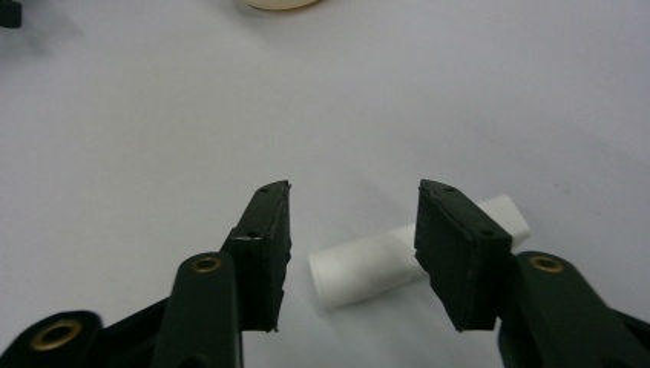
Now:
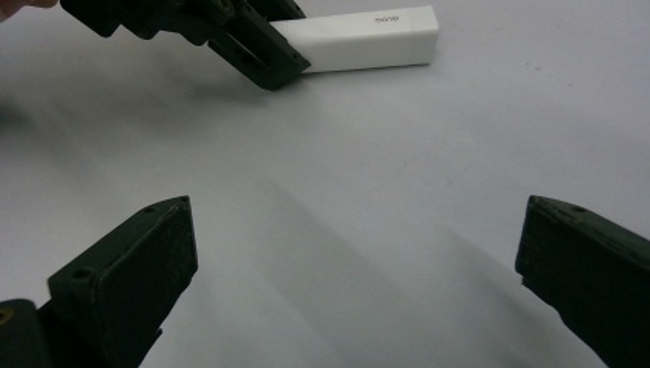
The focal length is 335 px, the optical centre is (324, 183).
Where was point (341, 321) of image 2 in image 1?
out of view
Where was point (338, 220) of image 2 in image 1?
[370, 346]
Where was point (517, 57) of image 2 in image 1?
[546, 178]
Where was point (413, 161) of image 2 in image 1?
hidden
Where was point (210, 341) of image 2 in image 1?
out of view
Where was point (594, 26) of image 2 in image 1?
[623, 149]
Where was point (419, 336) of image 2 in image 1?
out of view
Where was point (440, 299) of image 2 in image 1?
out of view
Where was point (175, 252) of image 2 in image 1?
on the gripper
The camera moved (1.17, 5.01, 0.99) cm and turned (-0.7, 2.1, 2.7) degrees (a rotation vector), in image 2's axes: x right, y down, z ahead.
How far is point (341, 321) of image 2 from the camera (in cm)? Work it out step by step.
Same point in image 1: out of view, so can't triangulate
Estimated depth ~ 10.9 cm
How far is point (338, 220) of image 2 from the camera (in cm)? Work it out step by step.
Same point in image 1: (370, 346)
Lens distortion: small
With the camera's turn undone = (370, 346) rotated by (0.7, -2.1, -2.7) degrees = (365, 338)
Shift in y = 338 - 220 = 118 px
Pixels from centre = 338 - 183 = 155 px
Depth = (focal length * move down - pixels from centre * move ahead) / shift = (335 * 5.01 - 155 * 0.99) / 118 = (1678.35 - 153.45) / 118 = 1524.9 / 118 = 12.9 cm
